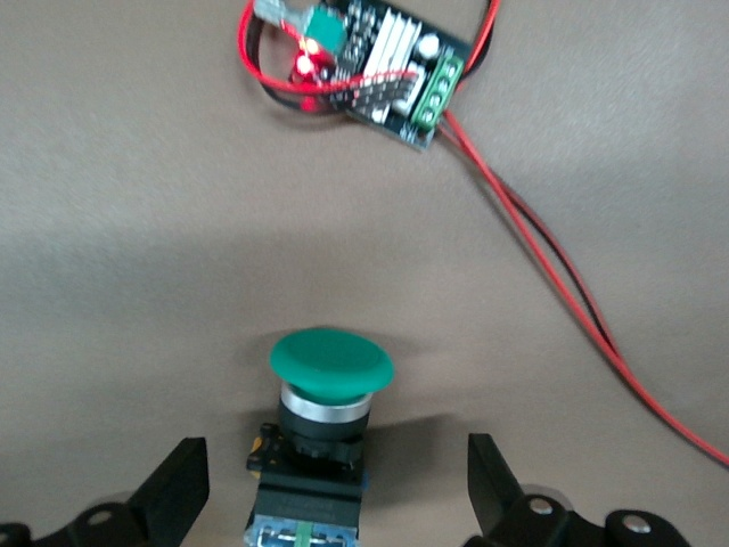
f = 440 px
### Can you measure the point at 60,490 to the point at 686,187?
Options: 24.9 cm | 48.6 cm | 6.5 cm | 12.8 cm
24.9 cm

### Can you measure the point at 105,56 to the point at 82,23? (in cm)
1.1 cm

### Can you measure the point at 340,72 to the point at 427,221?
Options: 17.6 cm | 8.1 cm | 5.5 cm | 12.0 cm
5.5 cm

